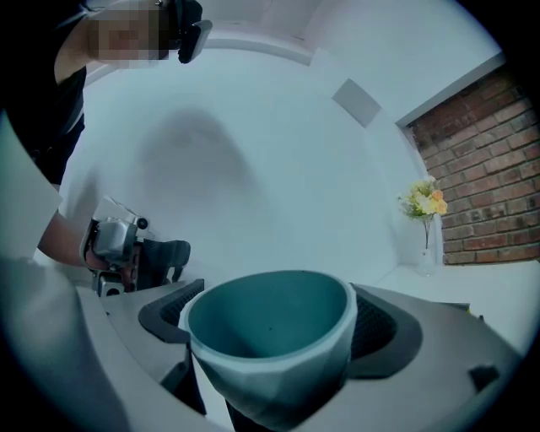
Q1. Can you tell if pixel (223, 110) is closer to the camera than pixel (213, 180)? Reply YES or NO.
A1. NO.

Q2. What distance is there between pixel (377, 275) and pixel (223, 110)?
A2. 72.9 centimetres.

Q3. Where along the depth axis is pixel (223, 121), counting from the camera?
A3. 29.3 centimetres.

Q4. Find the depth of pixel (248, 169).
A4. 28.6 centimetres.

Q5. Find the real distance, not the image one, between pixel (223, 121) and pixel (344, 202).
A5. 41.9 centimetres.

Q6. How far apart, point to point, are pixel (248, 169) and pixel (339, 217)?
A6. 27.5 centimetres.

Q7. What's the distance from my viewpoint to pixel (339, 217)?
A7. 33.2 centimetres.

